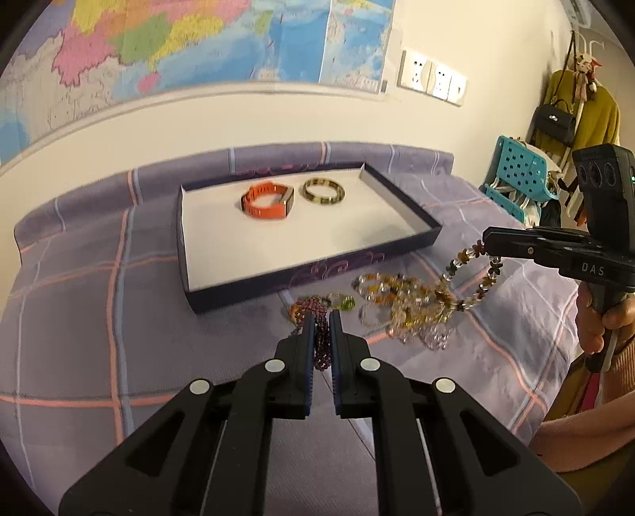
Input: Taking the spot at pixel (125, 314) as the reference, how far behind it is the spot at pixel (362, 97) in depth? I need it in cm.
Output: 22.5 cm.
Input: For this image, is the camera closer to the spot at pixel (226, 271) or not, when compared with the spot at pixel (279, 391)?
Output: No.
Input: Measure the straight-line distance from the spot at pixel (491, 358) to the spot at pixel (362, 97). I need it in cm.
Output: 46.4 cm.
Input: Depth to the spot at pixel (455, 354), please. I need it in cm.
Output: 18.7 cm.
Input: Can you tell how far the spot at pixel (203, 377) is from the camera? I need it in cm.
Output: 14.9 cm.
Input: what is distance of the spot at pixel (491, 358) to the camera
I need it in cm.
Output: 18.2 cm.
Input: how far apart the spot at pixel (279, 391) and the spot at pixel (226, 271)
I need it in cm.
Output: 17.3 cm.
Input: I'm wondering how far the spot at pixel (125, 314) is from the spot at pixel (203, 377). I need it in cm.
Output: 9.9 cm.
